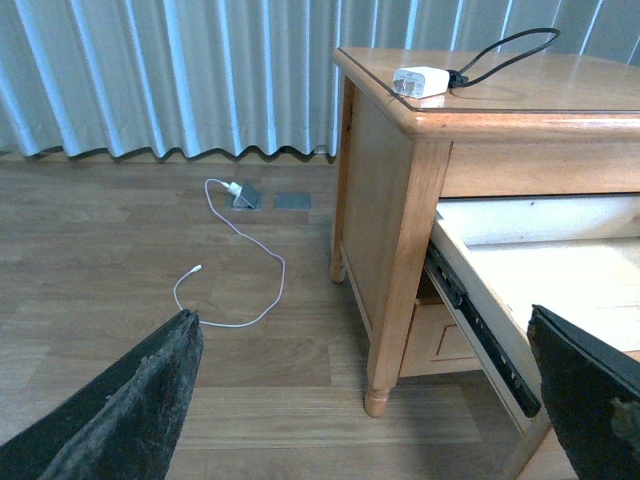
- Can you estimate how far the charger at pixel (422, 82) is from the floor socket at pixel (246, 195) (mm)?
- 1013 mm
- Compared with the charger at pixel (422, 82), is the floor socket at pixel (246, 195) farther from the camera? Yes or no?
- Yes
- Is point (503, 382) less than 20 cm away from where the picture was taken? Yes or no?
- No
